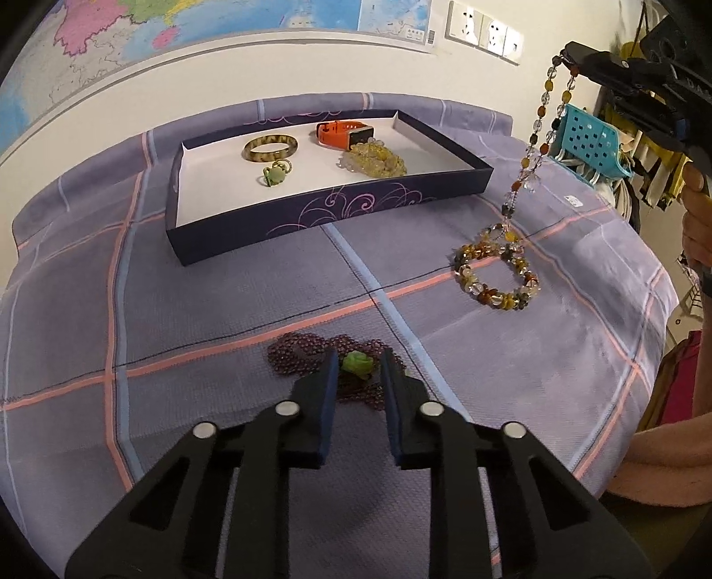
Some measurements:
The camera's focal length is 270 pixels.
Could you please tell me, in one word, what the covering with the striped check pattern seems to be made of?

Fabric

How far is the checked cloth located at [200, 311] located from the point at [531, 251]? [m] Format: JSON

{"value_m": 0.262}

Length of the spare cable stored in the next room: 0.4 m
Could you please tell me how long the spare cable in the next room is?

The spare cable is 0.4 m long.

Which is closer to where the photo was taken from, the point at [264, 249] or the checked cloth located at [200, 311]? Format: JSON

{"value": "checked cloth located at [200, 311]"}

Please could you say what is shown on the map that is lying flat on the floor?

The map is on the wall; it shows coloured land areas and blue water.

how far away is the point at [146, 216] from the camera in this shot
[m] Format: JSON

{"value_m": 0.191}

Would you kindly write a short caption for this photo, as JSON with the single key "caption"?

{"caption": "A gripper reaches toward beaded jewellery on a table, near a shallow box holding more accessories"}

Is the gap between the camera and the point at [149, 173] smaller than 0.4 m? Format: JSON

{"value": true}

